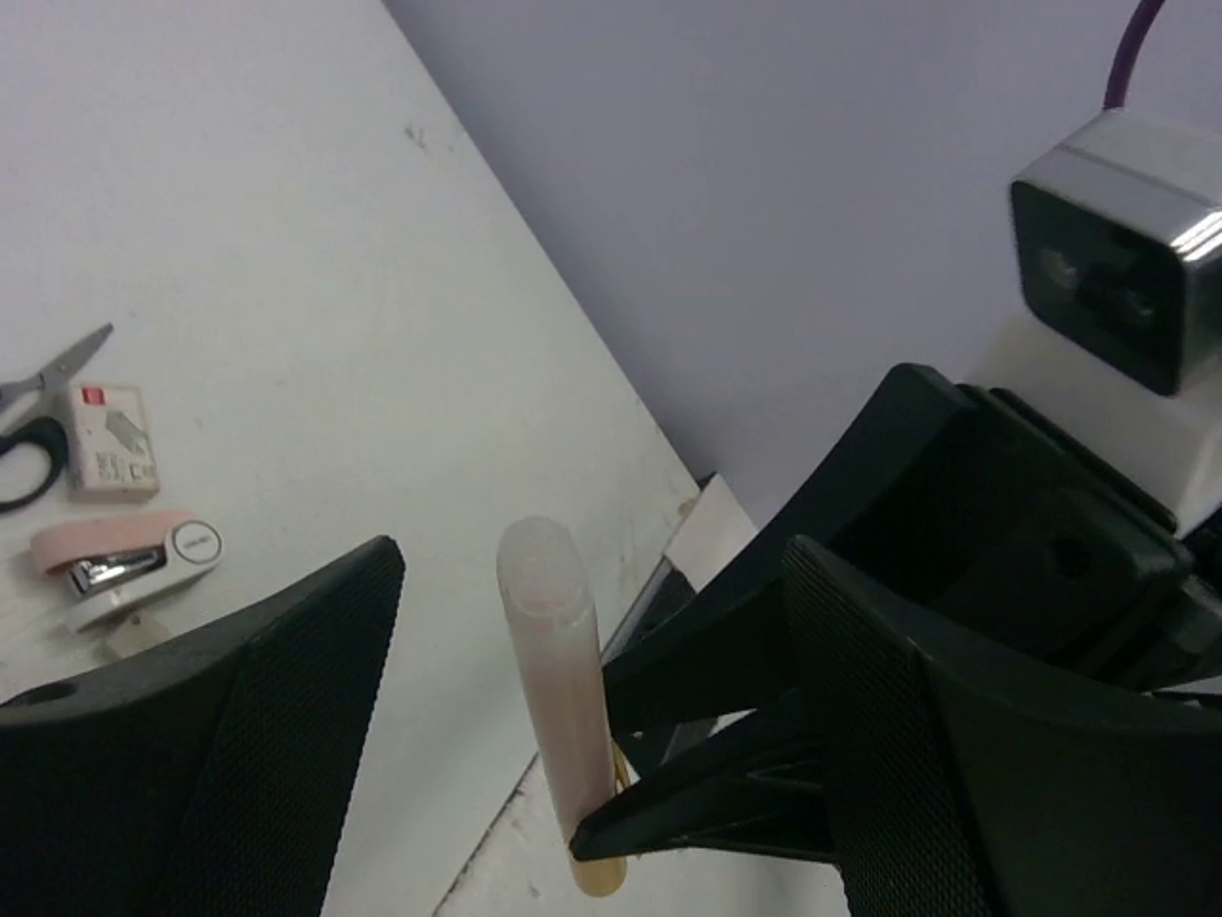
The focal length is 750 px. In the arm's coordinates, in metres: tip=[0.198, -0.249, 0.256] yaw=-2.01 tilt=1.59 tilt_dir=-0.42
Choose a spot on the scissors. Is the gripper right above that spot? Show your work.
Scissors: pixel (27, 430)
Where the gripper would land: (69, 846)
Gap right in the picture ≈ -0.087 m
Gap up in the picture ≈ 0.143 m
Picture right, in the arm's axes = (cos(yaw), sin(yaw)) = (cos(-2.01), sin(-2.01)) = (-0.425, -0.905)
Picture up, in the arm's axes = (-sin(yaw), cos(yaw)) = (0.905, -0.425)
Move = gap right * picture right + gap up * picture up = -0.087 * (-0.425, -0.905) + 0.143 * (0.905, -0.425) = (0.166, 0.018) m
New position = tip + move = (0.198, -0.249) + (0.166, 0.018) = (0.364, -0.231) m
Length of the move = sqrt(0.166^2 + 0.018^2) = 0.167 m
Lined up (within 0.02 m)? 0.167 >= 0.02, so no
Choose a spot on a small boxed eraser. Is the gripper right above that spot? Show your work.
Small boxed eraser: pixel (111, 440)
Where the gripper would land: (69, 846)
Gap right in the picture ≈ -0.060 m (as if seen from straight overhead; perspective puts the point's pixel right of the landing spot)
Gap up in the picture ≈ 0.150 m
Picture right, in the arm's axes = (cos(yaw), sin(yaw)) = (cos(-2.01), sin(-2.01)) = (-0.425, -0.905)
Picture up, in the arm's axes = (-sin(yaw), cos(yaw)) = (0.905, -0.425)
Move = gap right * picture right + gap up * picture up = -0.060 * (-0.425, -0.905) + 0.150 * (0.905, -0.425) = (0.161, -0.009) m
New position = tip + move = (0.198, -0.249) + (0.161, -0.009) = (0.359, -0.258) m
Length of the move = sqrt(0.161^2 + (-0.009)^2) = 0.161 m
Lined up (within 0.02 m)? 0.161 >= 0.02, so no
